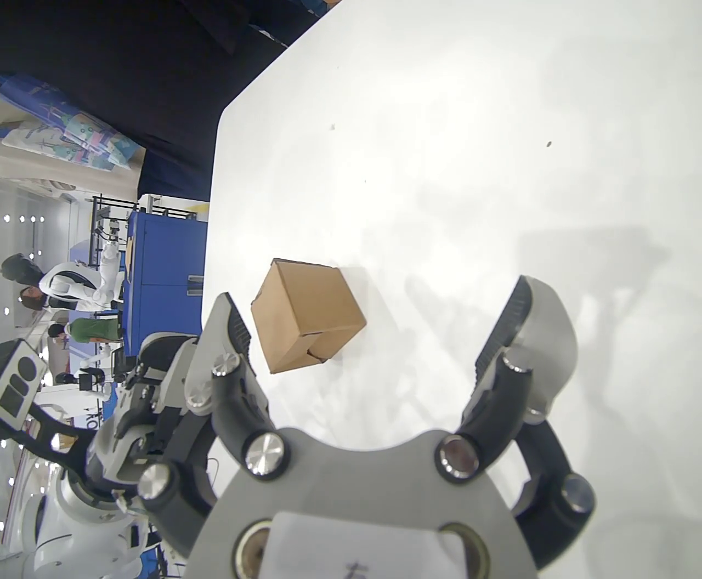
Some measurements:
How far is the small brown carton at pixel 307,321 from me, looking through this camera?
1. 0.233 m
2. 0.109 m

1

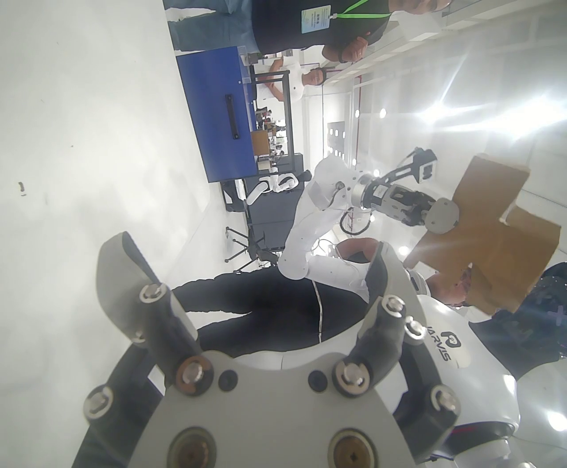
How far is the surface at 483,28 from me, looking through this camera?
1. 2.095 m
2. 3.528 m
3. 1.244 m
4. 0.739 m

2

